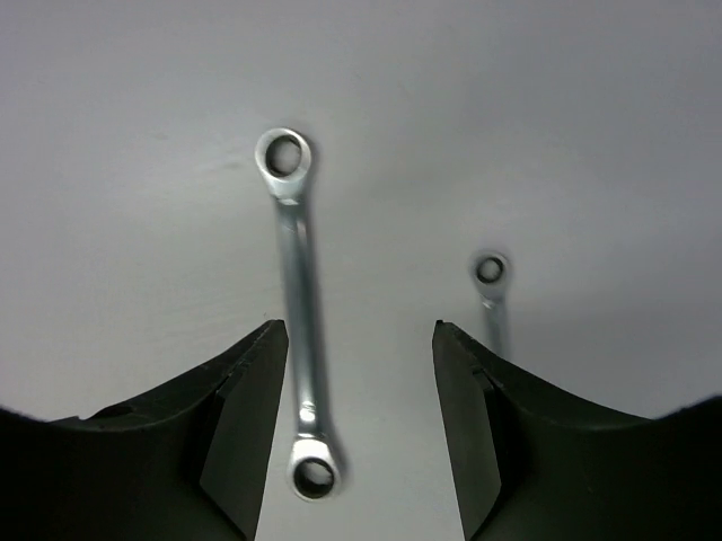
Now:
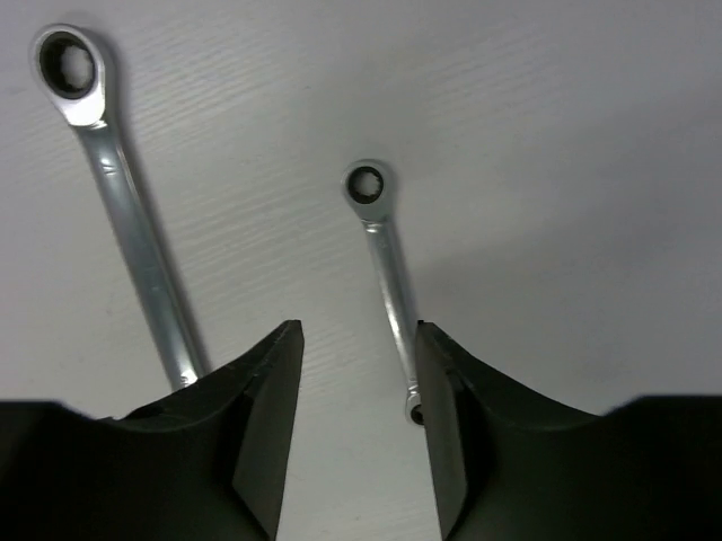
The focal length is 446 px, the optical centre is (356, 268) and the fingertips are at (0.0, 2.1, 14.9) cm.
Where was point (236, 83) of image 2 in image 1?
[397, 181]
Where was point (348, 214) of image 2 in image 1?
[469, 290]
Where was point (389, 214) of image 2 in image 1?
[503, 296]
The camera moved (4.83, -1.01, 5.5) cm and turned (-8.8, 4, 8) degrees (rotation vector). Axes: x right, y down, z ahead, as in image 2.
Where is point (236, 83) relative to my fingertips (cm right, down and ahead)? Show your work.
Match in image 1: (397, 181)
Lens distortion: small
With the camera's turn undone = (397, 181) rotated by (8.8, -4, -8) degrees = (349, 105)
Disparity in x = 349 - 236 = 113 px
Pixels from centre = 349 - 356 = -7 px
Depth = (focal length * move right - pixels from centre * move ahead) / disparity = (446 * 4.83 - (-7) * 5.5) / 113 = (2154.18 - (-38.5)) / 113 = 2192.68 / 113 = 19.4 cm
Right of the camera = (x - centre x) * depth / focal length = (236 - 356) * 19.4 / 446 = -5.2 cm
Down from the camera = (y - centre y) * depth / focal length = (83 - 268) * 19.4 / 446 = -8.0 cm
Offset = (right, down, depth) - fingertips = (-5.2, -8.0, 19.4) - (0.0, 2.1, 14.9) = (-5.2, -10.1, 4.5) cm
Between the fingers? no
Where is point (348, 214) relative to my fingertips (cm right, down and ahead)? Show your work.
Match in image 1: (469, 290)
Lens distortion: small
With the camera's turn undone = (469, 290) rotated by (8.8, -4, -8) degrees = (434, 208)
Disparity in x = 434 - 348 = 86 px
Pixels from centre = 434 - 356 = 78 px
Depth = (focal length * move right - pixels from centre * move ahead) / disparity = (446 * 4.83 - 78 * 5.5) / 86 = (2154.18 - 429) / 86 = 1725.18 / 86 = 20.1 cm
Right of the camera = (x - centre x) * depth / focal length = (348 - 356) * 20.1 / 446 = -0.4 cm
Down from the camera = (y - centre y) * depth / focal length = (214 - 268) * 20.1 / 446 = -2.4 cm
Offset = (right, down, depth) - fingertips = (-0.4, -2.4, 20.1) - (0.0, 2.1, 14.9) = (-0.4, -4.5, 5.2) cm
Between the fingers? no
